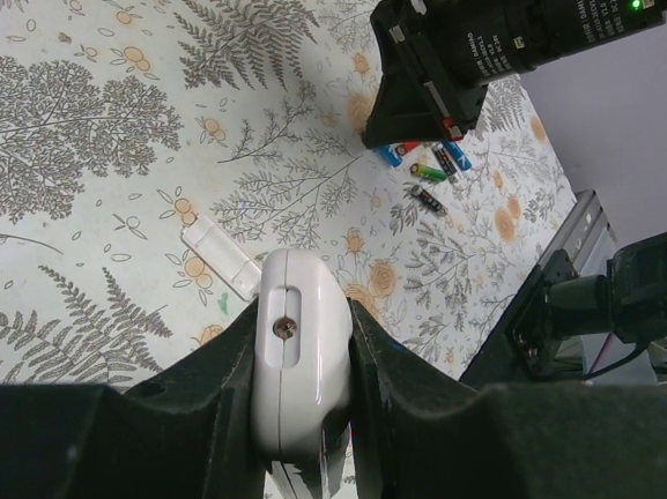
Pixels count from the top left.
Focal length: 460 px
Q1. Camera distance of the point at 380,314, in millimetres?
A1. 348 mm

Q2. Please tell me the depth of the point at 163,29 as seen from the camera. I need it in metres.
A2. 0.281 m

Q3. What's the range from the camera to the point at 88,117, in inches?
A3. 9.3 in

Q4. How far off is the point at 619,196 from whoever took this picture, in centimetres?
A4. 70.2 cm

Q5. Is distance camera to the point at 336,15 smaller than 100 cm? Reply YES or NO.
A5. YES

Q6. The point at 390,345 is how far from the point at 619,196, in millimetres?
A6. 742 mm

